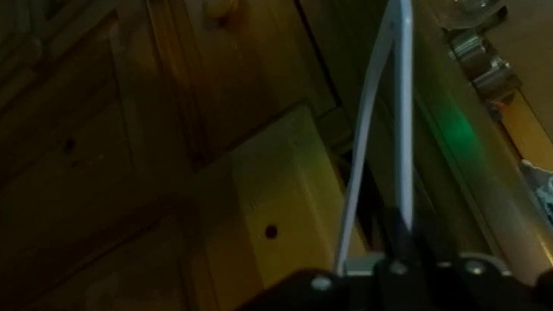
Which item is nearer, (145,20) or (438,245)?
(438,245)

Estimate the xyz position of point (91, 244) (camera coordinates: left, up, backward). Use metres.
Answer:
(0.226, -0.110, -0.689)

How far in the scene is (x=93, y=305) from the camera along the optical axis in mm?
630

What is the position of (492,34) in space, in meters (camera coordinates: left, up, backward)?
(-0.329, 0.185, -0.832)

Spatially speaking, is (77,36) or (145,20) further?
(77,36)

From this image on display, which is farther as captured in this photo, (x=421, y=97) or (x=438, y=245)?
(x=421, y=97)

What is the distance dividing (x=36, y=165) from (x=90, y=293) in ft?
0.82

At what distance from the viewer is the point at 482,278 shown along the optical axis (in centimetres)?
12.0

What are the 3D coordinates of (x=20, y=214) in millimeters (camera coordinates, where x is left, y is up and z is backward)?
(357, -83, -794)

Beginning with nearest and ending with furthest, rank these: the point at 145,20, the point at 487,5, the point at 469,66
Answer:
the point at 487,5 → the point at 469,66 → the point at 145,20

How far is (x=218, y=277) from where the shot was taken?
17.61 inches

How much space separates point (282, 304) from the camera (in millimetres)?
111

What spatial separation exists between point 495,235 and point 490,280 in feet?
0.88

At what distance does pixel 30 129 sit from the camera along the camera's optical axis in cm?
83.7

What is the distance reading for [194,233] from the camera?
477mm

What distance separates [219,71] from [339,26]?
6.06 inches

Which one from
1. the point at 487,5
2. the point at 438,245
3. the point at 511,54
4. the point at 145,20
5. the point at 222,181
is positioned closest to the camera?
the point at 438,245

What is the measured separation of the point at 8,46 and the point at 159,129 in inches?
16.64

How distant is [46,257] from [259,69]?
0.39m

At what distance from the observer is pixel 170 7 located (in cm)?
71.2

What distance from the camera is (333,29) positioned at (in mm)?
561

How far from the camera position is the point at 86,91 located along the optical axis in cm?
78.1

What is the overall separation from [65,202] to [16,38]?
34.0 centimetres
